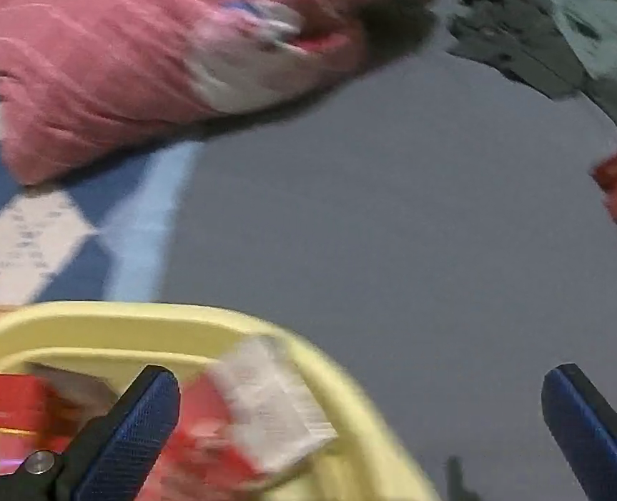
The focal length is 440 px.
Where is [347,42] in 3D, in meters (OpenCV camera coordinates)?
(0.037, -0.224, 0.442)

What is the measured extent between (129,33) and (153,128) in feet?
0.336

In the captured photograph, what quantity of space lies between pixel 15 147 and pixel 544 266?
1.566 feet

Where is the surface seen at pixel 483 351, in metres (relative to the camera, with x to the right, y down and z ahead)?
(0.112, 0.066, 0.266)

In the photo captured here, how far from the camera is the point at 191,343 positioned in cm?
25.1

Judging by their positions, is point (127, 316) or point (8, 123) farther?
point (8, 123)

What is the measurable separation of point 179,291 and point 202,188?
0.400 ft

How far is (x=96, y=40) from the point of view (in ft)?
1.132

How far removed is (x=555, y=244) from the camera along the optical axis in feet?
1.045

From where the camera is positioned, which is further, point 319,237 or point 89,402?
point 319,237

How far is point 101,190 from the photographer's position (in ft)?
1.342

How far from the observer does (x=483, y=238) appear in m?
0.333

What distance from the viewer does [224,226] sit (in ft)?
1.193

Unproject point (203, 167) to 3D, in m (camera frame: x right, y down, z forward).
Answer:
(-0.103, -0.079, 0.419)

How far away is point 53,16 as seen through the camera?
0.348m

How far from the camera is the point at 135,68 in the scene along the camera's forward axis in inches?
14.33

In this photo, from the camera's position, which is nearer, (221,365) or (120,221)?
(221,365)

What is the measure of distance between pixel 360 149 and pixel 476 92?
0.188m

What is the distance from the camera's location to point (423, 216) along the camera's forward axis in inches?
14.03

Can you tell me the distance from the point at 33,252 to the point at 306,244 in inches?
10.13

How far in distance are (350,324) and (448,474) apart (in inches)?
4.60
